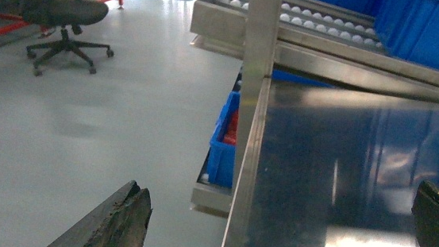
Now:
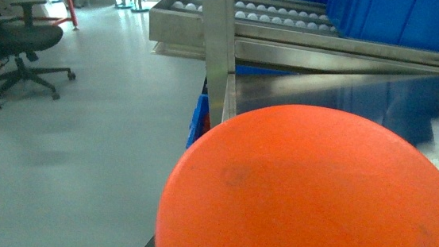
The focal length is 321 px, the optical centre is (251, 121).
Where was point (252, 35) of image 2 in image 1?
[295, 41]
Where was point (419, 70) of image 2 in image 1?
out of view
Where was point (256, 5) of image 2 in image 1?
[301, 10]
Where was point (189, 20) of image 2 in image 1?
[232, 17]
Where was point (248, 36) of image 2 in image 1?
[291, 42]
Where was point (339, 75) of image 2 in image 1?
[379, 96]
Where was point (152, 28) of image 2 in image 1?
[195, 20]
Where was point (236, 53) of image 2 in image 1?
[276, 57]
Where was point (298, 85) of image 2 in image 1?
[335, 100]
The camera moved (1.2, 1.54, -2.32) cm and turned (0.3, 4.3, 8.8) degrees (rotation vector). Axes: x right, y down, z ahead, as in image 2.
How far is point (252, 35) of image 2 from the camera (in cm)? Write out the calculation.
Match in image 1: (295, 41)
Lens distortion: small
Without the rotation = (295, 41) rotated by (-0.3, -4.3, -8.8) degrees = (258, 39)
Shift in x = 258 − 252 = 6 px, too small to triangulate
Estimated depth ≈ 73.9 cm
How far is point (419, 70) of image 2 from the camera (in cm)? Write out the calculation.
Match in image 1: out of view, so can't triangulate
Estimated depth ≈ 74.5 cm
